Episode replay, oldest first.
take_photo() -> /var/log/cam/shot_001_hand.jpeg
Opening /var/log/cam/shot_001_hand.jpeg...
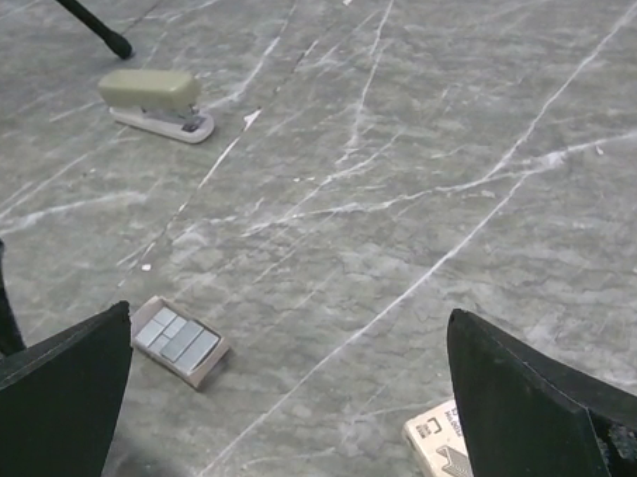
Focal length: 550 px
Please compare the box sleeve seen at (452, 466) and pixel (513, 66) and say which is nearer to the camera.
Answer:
box sleeve seen at (452, 466)
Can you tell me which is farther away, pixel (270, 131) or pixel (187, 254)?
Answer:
pixel (270, 131)
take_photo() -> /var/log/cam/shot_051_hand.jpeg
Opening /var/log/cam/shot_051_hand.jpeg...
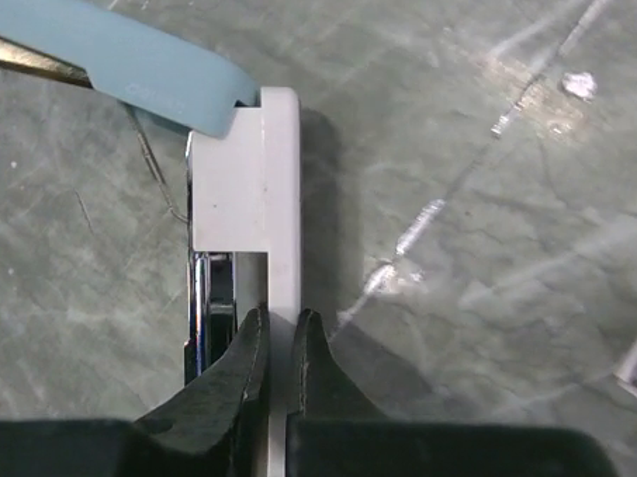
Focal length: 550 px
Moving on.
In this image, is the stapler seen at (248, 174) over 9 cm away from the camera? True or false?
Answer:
True.
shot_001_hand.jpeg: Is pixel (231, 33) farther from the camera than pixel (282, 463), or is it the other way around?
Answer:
pixel (231, 33)
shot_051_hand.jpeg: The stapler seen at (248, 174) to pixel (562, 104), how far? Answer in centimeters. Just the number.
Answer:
7.8
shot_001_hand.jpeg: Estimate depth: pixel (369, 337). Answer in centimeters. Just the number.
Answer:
30.8
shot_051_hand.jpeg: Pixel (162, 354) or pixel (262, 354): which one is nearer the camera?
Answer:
pixel (262, 354)
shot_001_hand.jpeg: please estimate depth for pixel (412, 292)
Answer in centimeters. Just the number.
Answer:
32.3
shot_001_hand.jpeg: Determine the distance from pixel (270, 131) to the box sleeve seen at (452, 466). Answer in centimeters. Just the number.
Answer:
29.2
